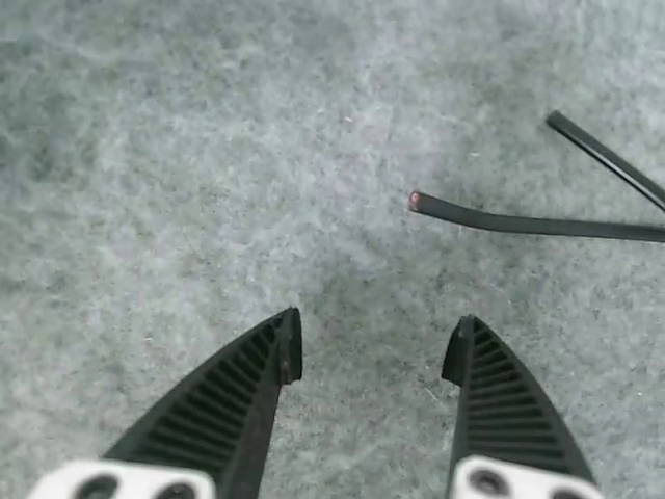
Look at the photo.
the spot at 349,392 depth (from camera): 150 millimetres
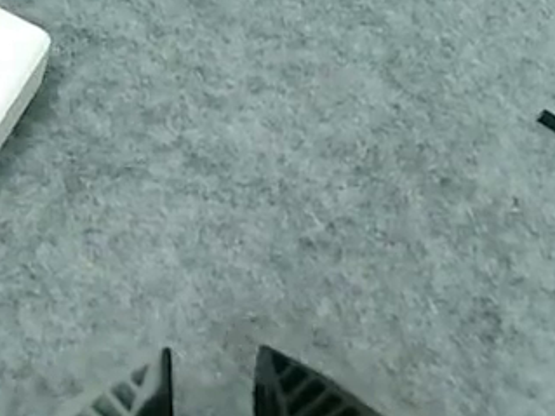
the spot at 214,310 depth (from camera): 187 millimetres
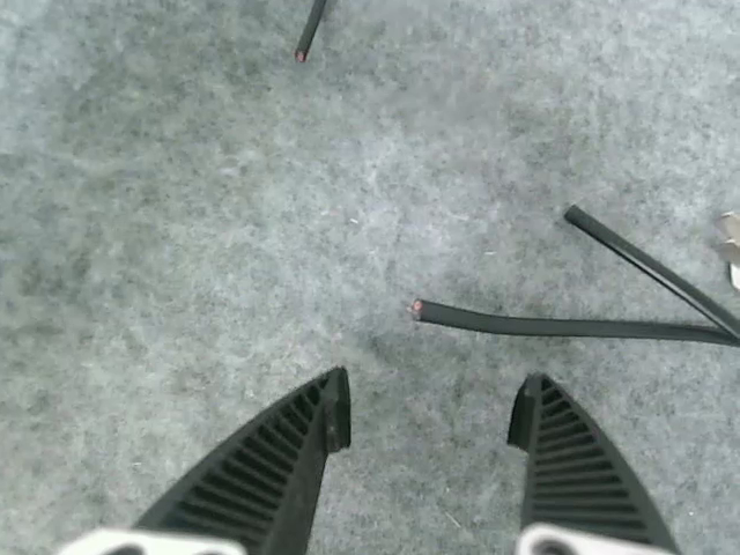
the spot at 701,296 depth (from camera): 166 millimetres
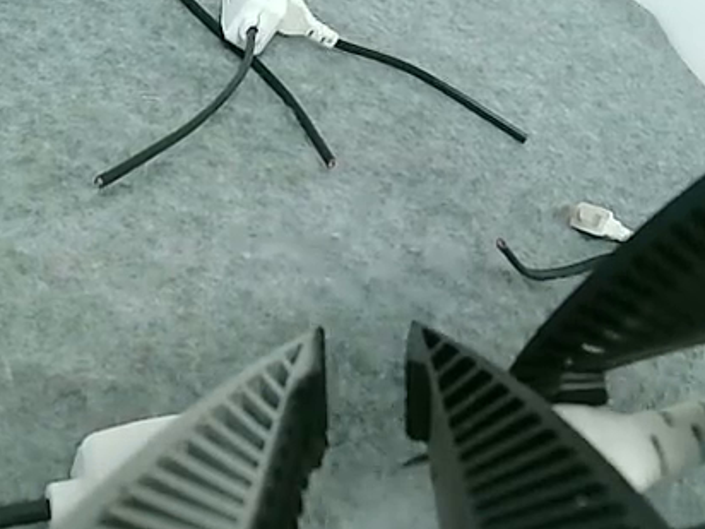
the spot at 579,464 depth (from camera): 93 millimetres
